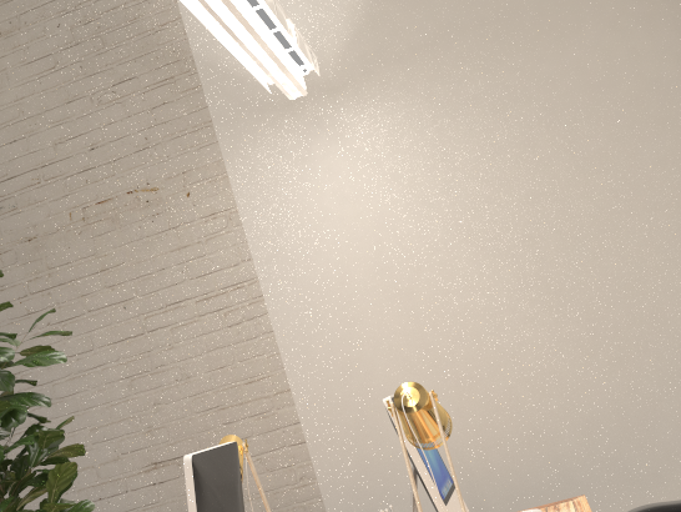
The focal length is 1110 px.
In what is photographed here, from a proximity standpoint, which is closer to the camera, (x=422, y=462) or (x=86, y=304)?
(x=422, y=462)

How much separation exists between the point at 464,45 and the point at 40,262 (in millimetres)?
1982

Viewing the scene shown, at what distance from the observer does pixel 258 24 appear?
11.4 feet

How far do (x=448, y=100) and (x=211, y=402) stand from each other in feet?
5.05

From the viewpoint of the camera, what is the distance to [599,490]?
422 cm

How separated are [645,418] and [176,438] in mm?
1822

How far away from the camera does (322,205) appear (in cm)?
448

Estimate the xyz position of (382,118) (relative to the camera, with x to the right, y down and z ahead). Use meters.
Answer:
(0.16, -0.55, 4.48)

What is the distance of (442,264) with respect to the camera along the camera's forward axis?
4388 millimetres

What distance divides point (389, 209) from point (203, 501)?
1.85m

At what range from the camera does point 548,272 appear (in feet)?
14.2

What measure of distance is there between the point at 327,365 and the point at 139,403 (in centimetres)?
81

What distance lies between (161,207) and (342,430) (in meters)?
1.18

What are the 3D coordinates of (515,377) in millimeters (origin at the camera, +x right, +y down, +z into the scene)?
(664, 465, 4307)

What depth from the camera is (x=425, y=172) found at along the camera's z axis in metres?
4.43

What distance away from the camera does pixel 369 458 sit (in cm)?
437

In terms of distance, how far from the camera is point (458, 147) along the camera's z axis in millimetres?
4417

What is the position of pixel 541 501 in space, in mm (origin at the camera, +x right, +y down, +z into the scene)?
(753, 924, 4254)

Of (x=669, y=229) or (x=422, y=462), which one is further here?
(x=669, y=229)

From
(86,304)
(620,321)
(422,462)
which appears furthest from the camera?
(86,304)

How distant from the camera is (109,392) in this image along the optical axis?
456 cm

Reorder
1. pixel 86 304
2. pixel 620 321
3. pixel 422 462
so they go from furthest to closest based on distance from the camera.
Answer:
pixel 86 304 > pixel 620 321 > pixel 422 462

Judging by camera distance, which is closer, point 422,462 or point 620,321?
point 422,462
